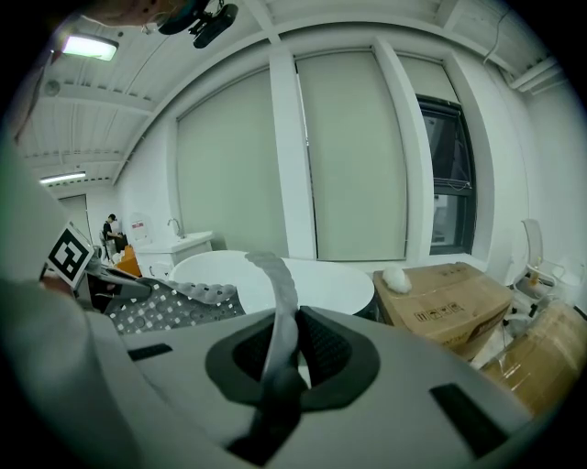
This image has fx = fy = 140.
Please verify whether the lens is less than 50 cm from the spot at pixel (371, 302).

No

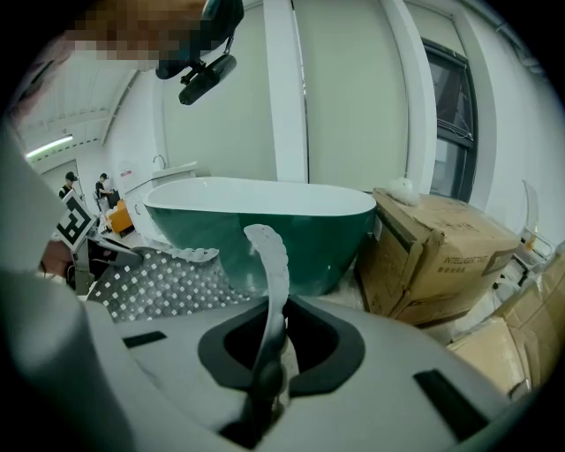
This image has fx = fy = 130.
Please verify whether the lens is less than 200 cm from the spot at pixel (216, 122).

Yes

